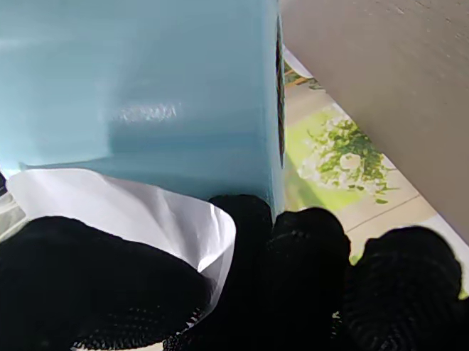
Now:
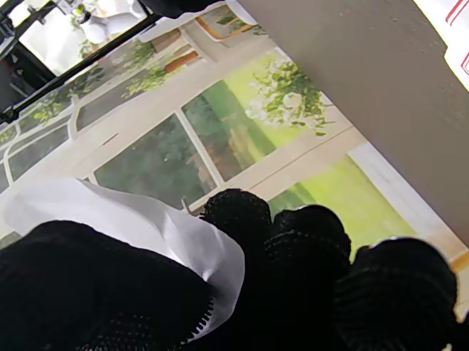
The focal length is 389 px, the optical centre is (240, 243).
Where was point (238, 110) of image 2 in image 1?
[289, 168]
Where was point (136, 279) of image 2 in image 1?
on the gripper
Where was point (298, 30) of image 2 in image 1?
[362, 91]
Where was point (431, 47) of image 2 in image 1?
out of view
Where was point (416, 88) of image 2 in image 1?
out of view
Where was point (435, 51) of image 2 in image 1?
out of view
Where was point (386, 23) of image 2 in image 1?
out of view
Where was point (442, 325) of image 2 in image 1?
on the gripper
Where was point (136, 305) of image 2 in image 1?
on the gripper
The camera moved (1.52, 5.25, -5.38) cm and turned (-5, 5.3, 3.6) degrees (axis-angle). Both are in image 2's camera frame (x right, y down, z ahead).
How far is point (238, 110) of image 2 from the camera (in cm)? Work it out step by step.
Same point in image 1: (289, 168)
Lens distortion: small
With the camera's turn undone = (289, 168) rotated by (5, -5.3, -3.6) degrees = (247, 131)
Shift in y = 131 - 110 = 21 px
Pixels from centre = 131 - 243 = -112 px
Depth = (focal length × move down - pixels from centre × move ahead) / shift = (389 × 5.25 - (-112) × (-5.38)) / 21 = (2042.25 - 602.56) / 21 = 1439.69 / 21 = 68.6 cm
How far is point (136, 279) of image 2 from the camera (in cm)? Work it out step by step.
Same point in image 1: it moves with the camera, so can't triangulate
Depth ≈ 7.2 cm
